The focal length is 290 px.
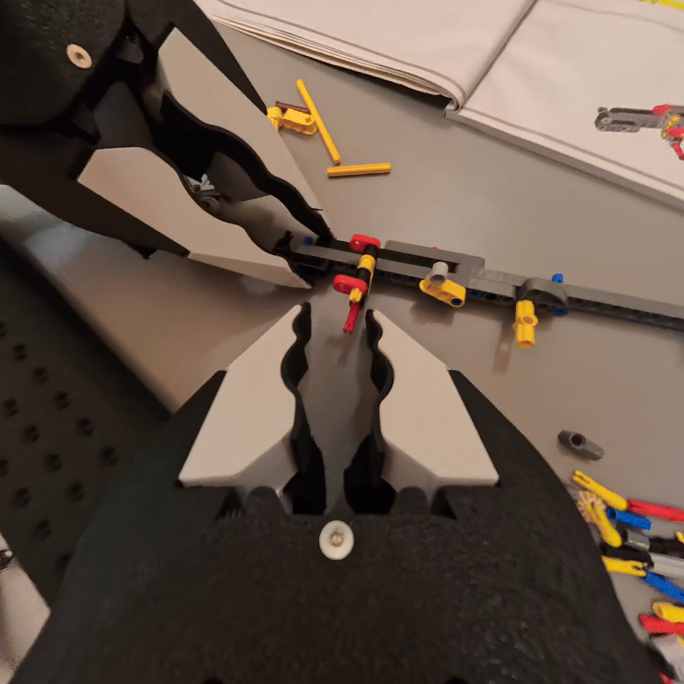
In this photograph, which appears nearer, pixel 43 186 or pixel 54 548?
pixel 43 186

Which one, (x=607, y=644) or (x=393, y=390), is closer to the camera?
(x=607, y=644)

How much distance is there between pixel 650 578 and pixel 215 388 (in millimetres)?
192

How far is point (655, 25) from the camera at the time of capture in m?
0.167

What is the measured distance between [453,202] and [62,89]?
174mm

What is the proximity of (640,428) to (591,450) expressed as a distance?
0.094 ft

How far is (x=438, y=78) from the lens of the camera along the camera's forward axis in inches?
6.62

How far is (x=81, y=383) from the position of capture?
157 mm

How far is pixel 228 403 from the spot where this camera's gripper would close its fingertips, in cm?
8.4

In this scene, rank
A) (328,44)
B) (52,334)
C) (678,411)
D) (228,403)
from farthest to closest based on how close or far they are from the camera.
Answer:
(328,44)
(52,334)
(678,411)
(228,403)

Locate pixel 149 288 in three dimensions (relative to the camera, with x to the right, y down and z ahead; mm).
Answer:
(-124, -35, 186)

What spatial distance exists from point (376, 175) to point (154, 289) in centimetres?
15.9

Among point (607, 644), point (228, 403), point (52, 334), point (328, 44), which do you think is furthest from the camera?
point (328, 44)

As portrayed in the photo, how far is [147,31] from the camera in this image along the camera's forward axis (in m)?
0.103

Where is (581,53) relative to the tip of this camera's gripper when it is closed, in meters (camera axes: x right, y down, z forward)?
(0.143, -0.157, 0.019)

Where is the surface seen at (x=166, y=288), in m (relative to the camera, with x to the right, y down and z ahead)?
(-0.113, -0.034, 0.184)

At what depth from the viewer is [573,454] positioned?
137 mm

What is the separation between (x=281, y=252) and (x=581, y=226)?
0.164 m

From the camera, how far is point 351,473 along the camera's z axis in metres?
0.149

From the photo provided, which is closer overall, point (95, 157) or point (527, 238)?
point (95, 157)

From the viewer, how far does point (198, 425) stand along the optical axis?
7.5 cm

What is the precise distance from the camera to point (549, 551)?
0.169 ft

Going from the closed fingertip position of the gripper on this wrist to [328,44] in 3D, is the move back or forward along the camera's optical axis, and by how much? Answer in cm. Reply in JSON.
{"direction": "forward", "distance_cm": 3.9}

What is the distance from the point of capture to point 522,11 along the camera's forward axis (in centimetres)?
17.3

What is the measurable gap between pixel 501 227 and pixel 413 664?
7.22 inches

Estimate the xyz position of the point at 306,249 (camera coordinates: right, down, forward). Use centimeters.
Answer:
(-2.0, -5.2, 16.1)

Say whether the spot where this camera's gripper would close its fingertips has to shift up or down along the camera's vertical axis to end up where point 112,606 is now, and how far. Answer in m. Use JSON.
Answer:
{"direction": "down", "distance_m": 0.054}
